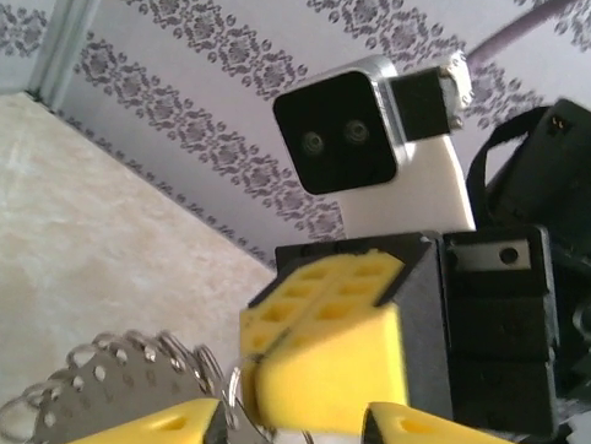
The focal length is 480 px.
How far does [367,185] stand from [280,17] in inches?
21.54

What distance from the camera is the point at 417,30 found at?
62.3 cm

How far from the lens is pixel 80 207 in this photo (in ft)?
1.77

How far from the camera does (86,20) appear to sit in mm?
713

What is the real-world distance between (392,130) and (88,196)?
1.599 feet

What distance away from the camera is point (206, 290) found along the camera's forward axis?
1.803ft

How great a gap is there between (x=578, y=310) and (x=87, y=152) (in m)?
0.60

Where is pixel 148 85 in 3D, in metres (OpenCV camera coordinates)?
(-0.219, -0.204, 0.728)

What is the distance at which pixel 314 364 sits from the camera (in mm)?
113

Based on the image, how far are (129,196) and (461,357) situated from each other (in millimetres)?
536

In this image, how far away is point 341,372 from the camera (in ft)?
0.37

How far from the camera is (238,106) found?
70.6 cm

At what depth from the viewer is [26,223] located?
1.543 ft

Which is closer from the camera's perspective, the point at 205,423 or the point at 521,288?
the point at 205,423

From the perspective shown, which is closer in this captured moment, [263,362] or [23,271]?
[263,362]

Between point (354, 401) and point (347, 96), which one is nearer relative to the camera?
point (354, 401)

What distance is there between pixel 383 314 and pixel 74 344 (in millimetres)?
347

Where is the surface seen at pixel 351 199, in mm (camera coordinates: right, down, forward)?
(22, -9, 194)

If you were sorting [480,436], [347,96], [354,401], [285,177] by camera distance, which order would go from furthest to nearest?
1. [285,177]
2. [347,96]
3. [354,401]
4. [480,436]

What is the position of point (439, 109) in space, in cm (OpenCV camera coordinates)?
(4.8, -3.8, 16.5)

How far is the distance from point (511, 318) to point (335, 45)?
1.845 ft

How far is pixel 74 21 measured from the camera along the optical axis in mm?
708

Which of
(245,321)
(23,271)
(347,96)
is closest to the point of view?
(245,321)
